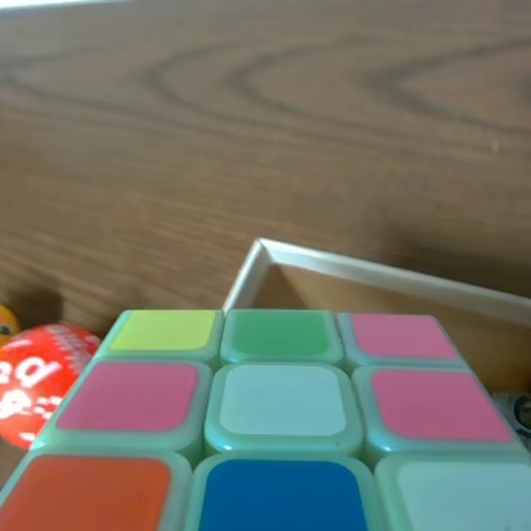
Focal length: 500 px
Teleop here, how wide is the pastel puzzle cube seen at (283, 422) so I can set the jaws, in centimeters? No need to be exact.
Answer: 2 cm wide.
What's the camera's distance to the pastel puzzle cube seen at (283, 422), in centimeters? No need to be exact.
Answer: Close to 7 cm.
